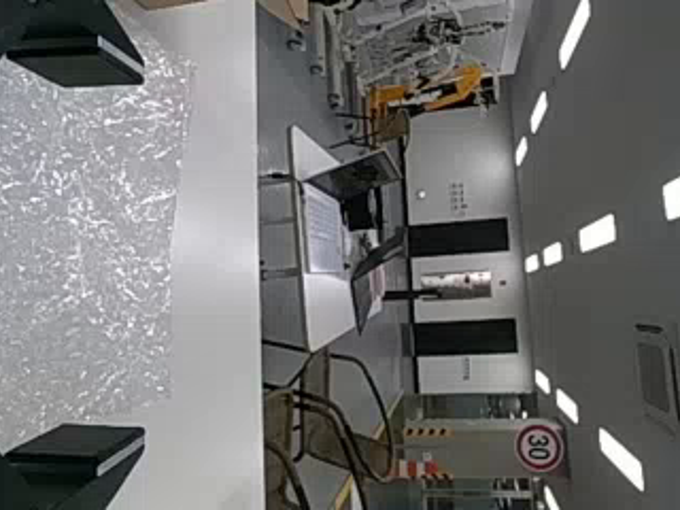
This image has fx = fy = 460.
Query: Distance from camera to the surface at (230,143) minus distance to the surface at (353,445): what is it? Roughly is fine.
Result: -1.2m
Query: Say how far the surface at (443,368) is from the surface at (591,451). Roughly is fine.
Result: 2.7m
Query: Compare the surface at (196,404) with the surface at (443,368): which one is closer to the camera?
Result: the surface at (196,404)
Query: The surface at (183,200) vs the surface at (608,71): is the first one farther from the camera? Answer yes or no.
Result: no
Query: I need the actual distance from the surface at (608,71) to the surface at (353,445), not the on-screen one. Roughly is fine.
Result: 4.4m
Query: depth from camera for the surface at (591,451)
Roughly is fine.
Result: 5.2m
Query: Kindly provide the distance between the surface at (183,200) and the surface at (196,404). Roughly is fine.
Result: 0.2m
